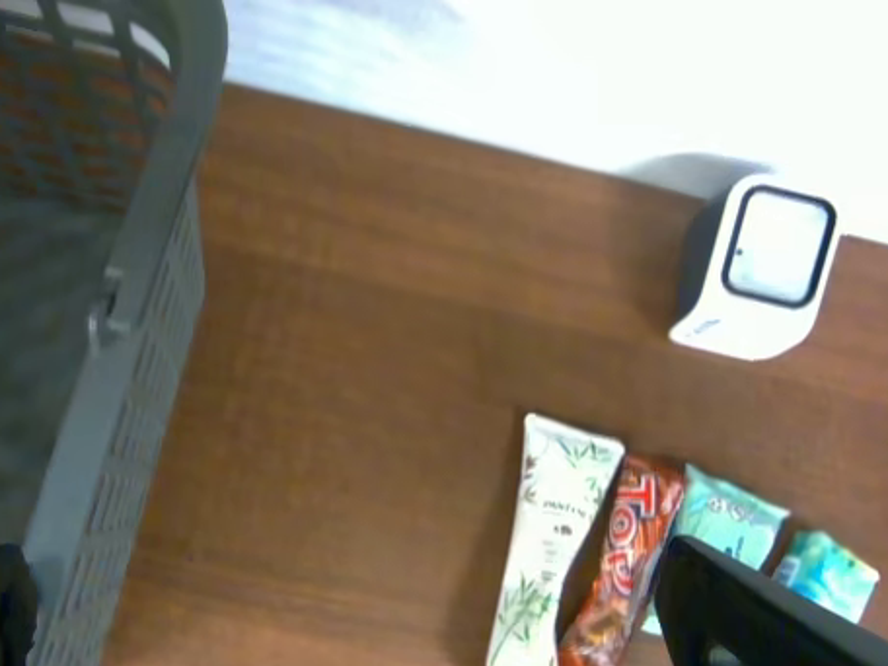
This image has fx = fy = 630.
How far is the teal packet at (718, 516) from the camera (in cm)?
46.6
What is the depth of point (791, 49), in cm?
40.8
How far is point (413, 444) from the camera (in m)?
0.500
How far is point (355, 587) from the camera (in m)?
0.471
